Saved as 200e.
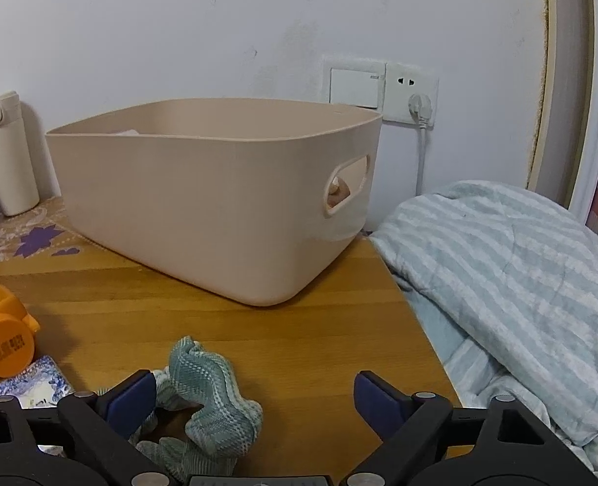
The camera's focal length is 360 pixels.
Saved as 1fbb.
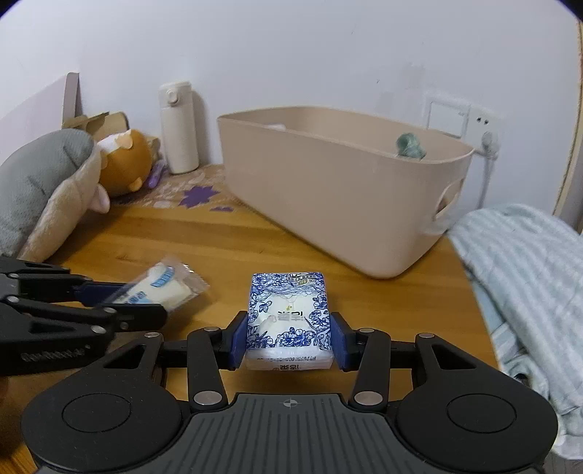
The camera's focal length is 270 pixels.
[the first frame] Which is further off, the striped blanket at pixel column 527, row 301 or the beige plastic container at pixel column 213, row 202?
the striped blanket
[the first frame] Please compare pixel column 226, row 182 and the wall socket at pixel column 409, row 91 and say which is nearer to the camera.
pixel column 226, row 182
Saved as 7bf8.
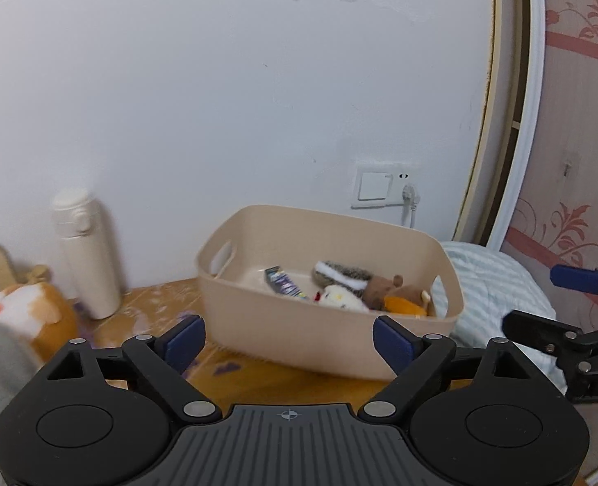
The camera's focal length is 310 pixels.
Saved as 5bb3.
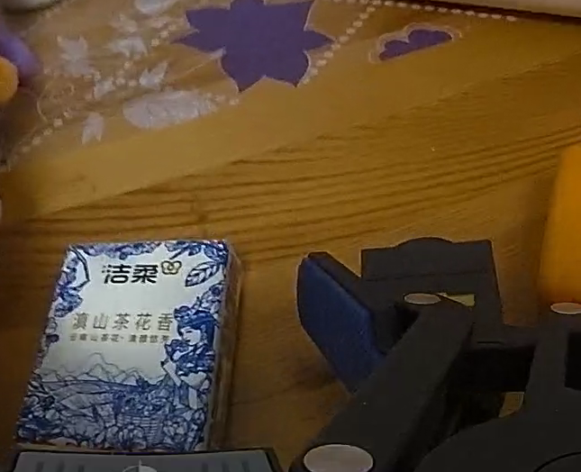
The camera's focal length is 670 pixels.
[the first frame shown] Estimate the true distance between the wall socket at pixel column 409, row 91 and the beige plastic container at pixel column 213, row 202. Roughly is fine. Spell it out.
forty centimetres
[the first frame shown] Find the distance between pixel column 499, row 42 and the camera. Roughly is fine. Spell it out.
forty-six centimetres
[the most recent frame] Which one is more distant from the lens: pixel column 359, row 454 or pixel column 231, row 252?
pixel column 231, row 252
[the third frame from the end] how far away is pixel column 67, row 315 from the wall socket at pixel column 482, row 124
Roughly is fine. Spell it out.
sixty centimetres
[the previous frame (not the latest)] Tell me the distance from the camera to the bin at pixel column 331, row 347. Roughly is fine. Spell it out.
thirty centimetres
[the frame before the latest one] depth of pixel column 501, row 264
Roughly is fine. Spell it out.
fifty centimetres
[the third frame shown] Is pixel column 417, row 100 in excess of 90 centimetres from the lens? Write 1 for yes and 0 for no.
0
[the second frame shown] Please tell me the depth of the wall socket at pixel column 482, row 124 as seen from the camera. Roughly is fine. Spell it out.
thirty-seven centimetres
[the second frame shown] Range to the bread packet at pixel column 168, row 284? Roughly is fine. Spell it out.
nineteen centimetres
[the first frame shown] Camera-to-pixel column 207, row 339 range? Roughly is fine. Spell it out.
twenty-two centimetres
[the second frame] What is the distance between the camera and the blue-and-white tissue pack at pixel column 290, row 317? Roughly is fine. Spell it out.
fourteen centimetres
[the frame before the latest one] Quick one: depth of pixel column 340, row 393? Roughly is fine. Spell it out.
thirty-two centimetres
